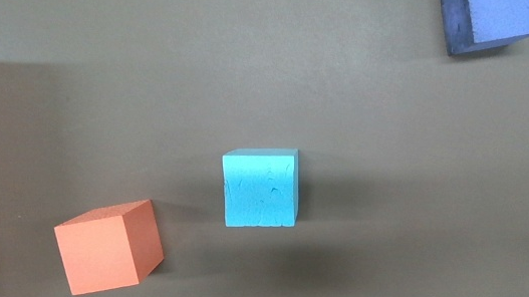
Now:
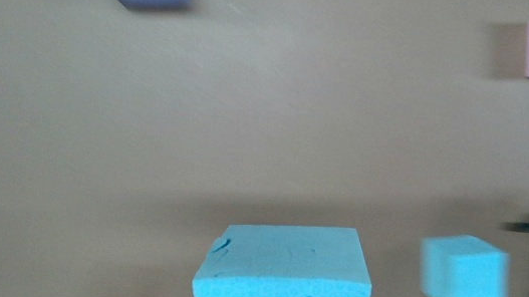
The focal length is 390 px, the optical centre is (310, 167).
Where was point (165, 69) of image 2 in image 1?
[488, 112]
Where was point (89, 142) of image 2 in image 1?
[420, 190]
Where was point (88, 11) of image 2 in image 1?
[418, 65]
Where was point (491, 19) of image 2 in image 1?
out of view
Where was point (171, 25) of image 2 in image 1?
[494, 68]
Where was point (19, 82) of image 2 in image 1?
[359, 140]
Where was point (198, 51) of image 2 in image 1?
[520, 91]
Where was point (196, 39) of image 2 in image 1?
[518, 79]
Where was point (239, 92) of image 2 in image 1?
out of view
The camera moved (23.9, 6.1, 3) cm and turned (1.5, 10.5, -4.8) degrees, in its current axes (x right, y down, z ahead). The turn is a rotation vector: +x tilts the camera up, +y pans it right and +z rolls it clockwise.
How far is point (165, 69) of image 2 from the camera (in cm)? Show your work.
In image 1: (488, 112)
Lens distortion: small
With the camera's turn undone = (488, 112) rotated by (-1.5, -10.5, 4.8) degrees = (410, 137)
Shift in x = 410 - 165 = 245 px
Pixels from centre = 410 - 310 = 100 px
Depth = (focal length * move right - pixels from centre * move ahead) / shift = (390 * 23.9 - 100 * 3) / 245 = (9321 - 300) / 245 = 9021 / 245 = 36.8 cm
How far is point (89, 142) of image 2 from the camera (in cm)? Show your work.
In image 1: (420, 190)
Lens distortion: small
With the camera's turn undone = (420, 190) rotated by (-1.5, -10.5, 4.8) degrees = (343, 205)
Shift in x = 343 - 89 = 254 px
Pixels from centre = 343 - 310 = 33 px
Depth = (focal length * move right - pixels from centre * move ahead) / shift = (390 * 23.9 - 33 * 3) / 254 = (9321 - 99) / 254 = 9222 / 254 = 36.3 cm
